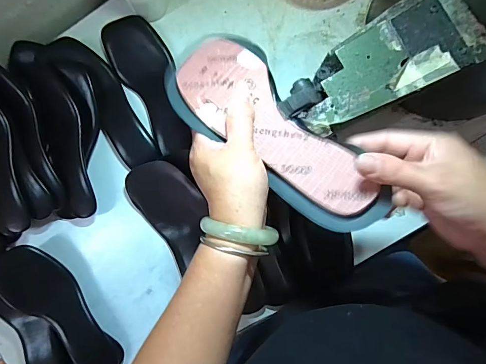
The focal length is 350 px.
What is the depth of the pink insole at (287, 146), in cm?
31.8
